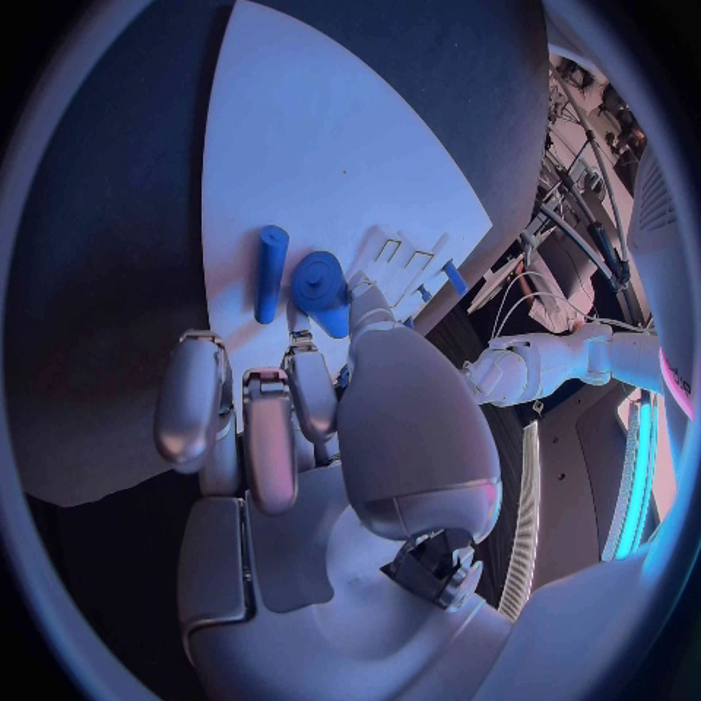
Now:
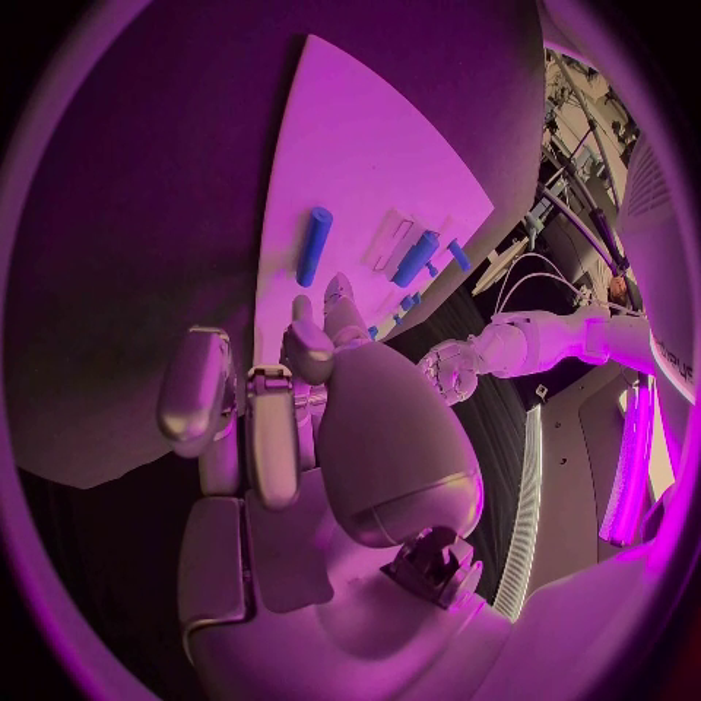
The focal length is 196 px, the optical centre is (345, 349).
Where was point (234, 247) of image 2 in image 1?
[172, 280]
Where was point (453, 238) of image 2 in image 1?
[448, 259]
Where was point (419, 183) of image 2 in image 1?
[408, 193]
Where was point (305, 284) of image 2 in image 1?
[265, 321]
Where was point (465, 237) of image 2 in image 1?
[461, 257]
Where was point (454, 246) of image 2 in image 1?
[450, 267]
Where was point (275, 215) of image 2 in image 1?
[215, 239]
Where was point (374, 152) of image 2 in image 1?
[344, 151]
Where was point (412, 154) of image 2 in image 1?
[397, 155]
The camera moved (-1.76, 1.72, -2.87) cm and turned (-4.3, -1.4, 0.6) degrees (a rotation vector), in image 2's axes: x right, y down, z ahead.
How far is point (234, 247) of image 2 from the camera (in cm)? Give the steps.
In image 1: (172, 280)
Lens distortion: too large to triangulate
Depth by eye: about 10.2 cm
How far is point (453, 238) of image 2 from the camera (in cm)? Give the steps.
In image 1: (448, 259)
Lens distortion: too large to triangulate
Depth by eye: about 26.6 cm
